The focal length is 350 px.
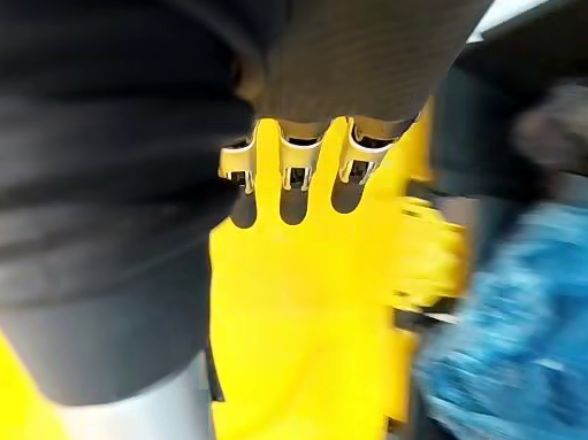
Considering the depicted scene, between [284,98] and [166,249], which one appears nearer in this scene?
[166,249]

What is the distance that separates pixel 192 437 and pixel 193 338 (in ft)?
0.066

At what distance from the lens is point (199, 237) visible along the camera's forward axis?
59mm

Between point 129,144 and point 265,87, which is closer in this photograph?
point 129,144

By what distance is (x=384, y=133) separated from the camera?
4.70 inches

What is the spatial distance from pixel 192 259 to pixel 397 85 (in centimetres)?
6.0

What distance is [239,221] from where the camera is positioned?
17.3 cm

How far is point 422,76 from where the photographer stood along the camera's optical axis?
8.2cm

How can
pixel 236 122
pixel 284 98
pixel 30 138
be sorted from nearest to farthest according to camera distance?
pixel 30 138
pixel 236 122
pixel 284 98

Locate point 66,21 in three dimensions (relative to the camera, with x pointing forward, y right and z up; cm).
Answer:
(3.6, -2.4, 2.1)

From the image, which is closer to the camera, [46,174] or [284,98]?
[46,174]

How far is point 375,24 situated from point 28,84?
0.055 meters

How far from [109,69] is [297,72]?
0.041 metres

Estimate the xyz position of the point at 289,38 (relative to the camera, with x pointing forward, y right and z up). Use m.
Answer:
(0.062, -0.001, 0.032)

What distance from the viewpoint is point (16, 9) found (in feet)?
0.110

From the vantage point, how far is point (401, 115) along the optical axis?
0.315 ft

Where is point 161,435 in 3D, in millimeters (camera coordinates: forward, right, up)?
(60, -24, -39)

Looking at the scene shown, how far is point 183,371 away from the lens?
6.1 cm

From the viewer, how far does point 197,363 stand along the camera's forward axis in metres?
0.064

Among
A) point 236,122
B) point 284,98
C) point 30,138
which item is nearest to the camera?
point 30,138

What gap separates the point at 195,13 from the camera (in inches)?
1.77
